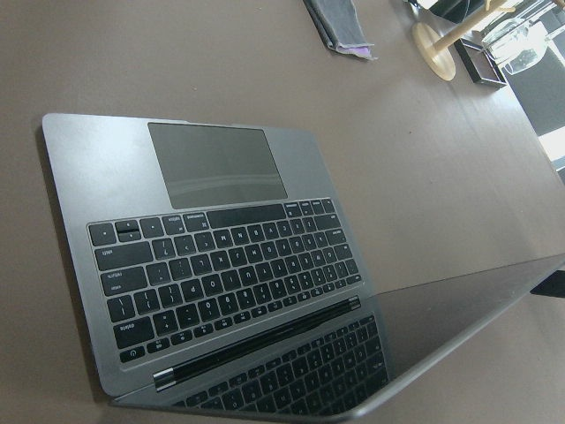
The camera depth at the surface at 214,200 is 379 millimeters.
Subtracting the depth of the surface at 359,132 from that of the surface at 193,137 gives -211 millimeters.
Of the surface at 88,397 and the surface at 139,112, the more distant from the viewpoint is the surface at 139,112.
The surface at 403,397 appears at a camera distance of 444 millimeters.
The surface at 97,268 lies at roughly 292 millimeters from the camera.
